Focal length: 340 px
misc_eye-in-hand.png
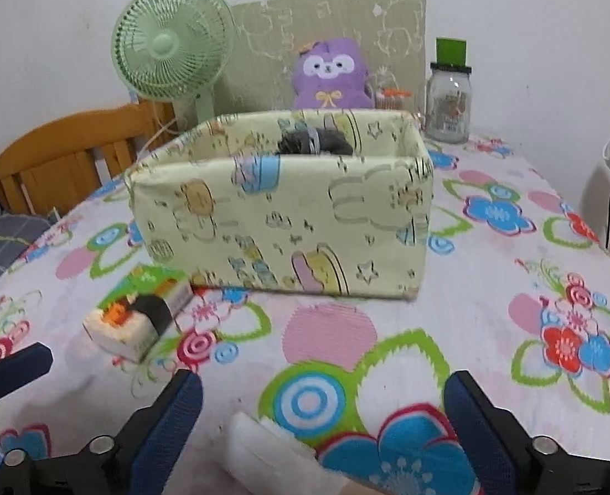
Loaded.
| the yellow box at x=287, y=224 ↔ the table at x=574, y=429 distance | 8 in |
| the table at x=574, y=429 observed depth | 5 in |
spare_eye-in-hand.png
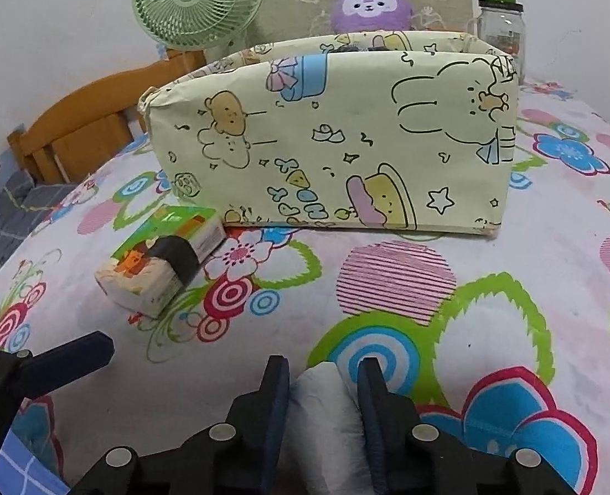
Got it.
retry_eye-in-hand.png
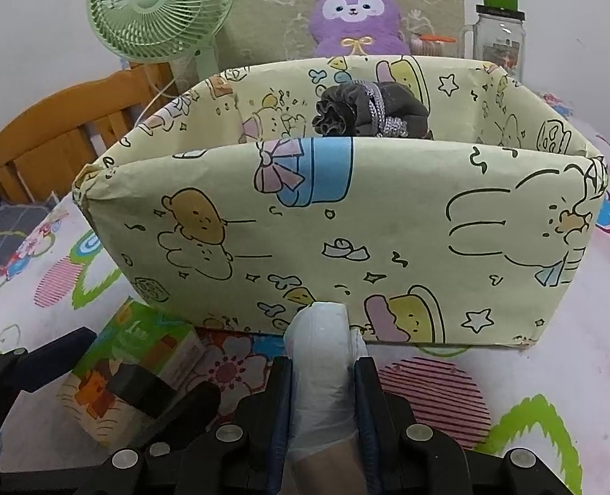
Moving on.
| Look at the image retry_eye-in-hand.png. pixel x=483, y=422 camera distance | 4 in |
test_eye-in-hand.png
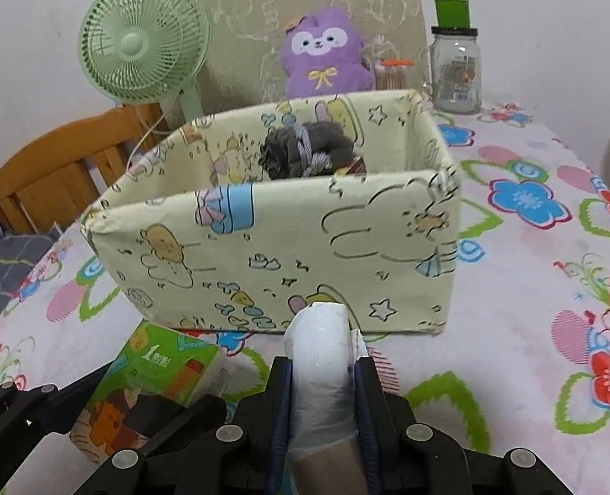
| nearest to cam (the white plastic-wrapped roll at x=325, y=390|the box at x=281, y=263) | The white plastic-wrapped roll |
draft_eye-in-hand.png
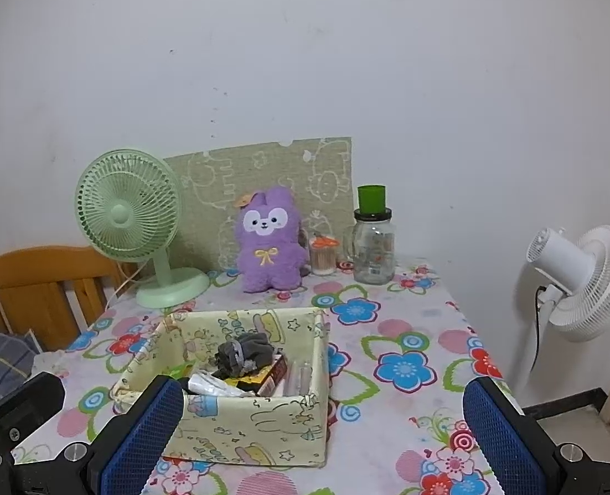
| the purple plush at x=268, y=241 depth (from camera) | 26 in |
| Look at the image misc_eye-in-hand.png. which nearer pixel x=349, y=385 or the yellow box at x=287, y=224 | Pixel x=349, y=385 |
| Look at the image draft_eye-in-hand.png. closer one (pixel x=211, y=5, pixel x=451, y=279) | Pixel x=211, y=5 |
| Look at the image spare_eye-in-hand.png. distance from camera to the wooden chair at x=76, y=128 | 33 in |
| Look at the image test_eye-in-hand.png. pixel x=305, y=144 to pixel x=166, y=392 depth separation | 4 in |
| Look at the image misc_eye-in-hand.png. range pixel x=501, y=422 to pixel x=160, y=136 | 33 in |
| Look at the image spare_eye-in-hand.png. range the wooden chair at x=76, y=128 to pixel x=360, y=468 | 45 in |
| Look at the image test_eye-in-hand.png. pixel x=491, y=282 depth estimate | 8 in |
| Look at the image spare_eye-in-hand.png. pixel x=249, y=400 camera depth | 4 in |
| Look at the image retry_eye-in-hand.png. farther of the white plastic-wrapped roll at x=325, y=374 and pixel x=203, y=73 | Pixel x=203, y=73 |
